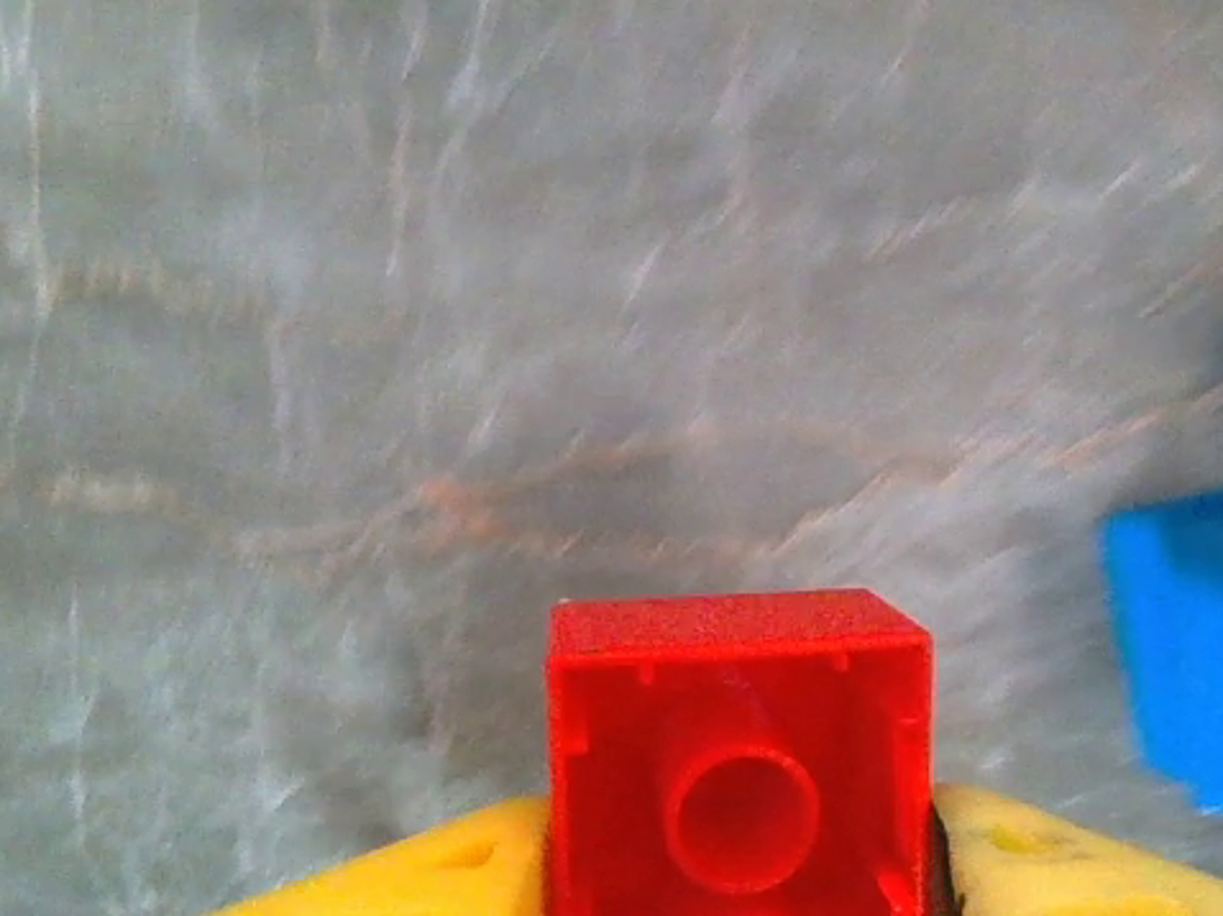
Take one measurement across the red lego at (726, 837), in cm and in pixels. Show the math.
True size: about 3.0 cm
Edge pixels: (551, 837), (927, 837)
Size in pixels = 927 - 551 = 376 px
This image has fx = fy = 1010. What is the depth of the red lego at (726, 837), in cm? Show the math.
Depth = focal length * true size / size in pixels = 1010 * 3.0 / 376 = 8.1 cm
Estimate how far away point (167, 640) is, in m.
0.127
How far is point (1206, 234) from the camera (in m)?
0.153
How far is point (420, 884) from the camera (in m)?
0.074
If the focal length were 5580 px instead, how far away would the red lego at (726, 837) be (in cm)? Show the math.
Depth = focal length * true size / size in pixels = 5580 * 3.0 / 376 = 44.5 cm
